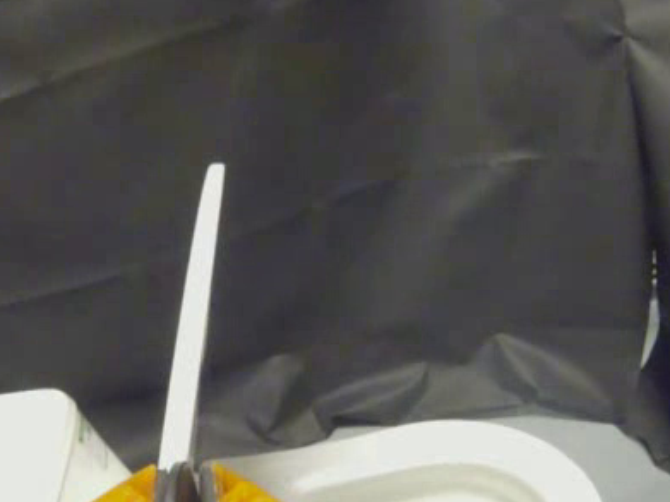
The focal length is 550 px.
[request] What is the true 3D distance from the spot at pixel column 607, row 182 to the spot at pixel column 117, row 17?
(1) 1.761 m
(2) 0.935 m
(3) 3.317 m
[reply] (2) 0.935 m
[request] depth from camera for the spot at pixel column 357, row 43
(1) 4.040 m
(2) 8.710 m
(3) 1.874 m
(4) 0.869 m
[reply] (4) 0.869 m
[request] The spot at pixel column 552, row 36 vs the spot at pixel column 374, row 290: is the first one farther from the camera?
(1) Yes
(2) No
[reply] (2) No
